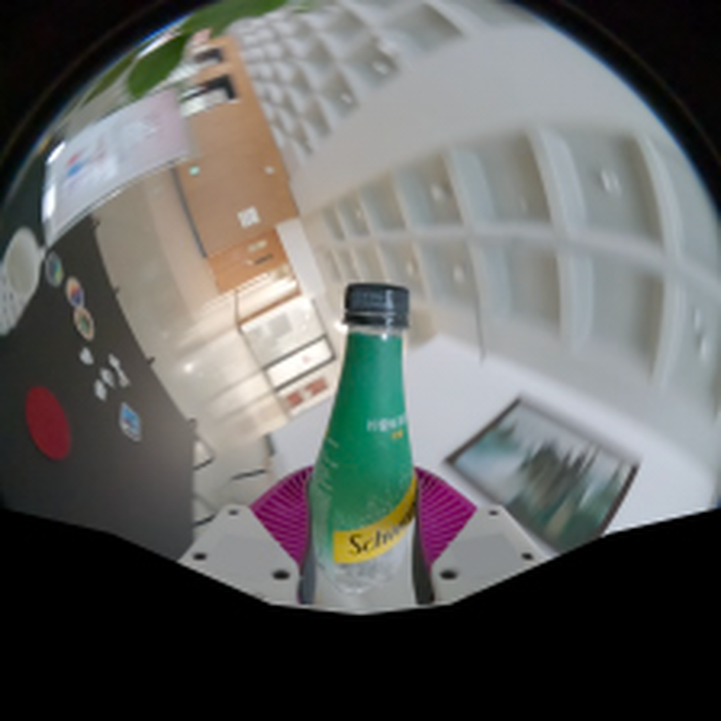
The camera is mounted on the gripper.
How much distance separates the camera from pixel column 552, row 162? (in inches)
51.7 inches from the camera.
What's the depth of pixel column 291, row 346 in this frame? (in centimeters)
678.5 centimeters, roughly.
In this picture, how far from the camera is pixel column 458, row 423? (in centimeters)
About 260.7 centimeters.
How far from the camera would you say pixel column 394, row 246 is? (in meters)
About 4.330 meters from the camera.
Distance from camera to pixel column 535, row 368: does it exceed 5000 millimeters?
No.
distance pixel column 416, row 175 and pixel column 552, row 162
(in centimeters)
~185.4 centimeters
